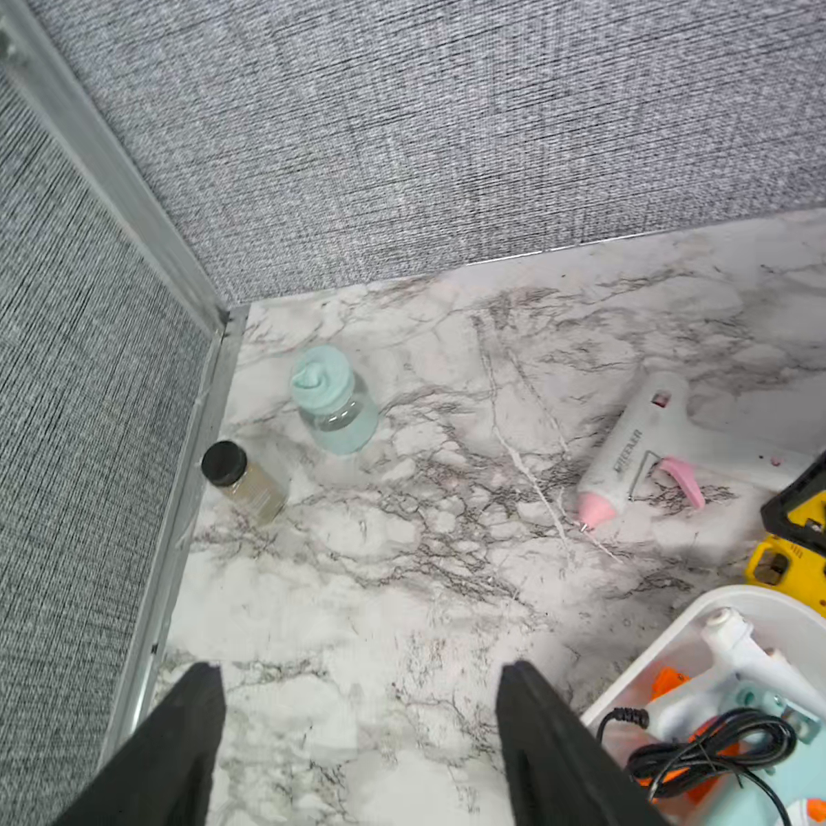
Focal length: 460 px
- Turned a quarter turn clockwise, would the small black-capped bottle @ (241, 475) sit above the pink trigger @ (687, 481) in the picture?
- Yes.
- An arm moving in from the image's left side grabs the first object it reaches horizontally. Which is it, the pink trigger @ (687, 481) or the small black-capped bottle @ (241, 475)?
- The small black-capped bottle.
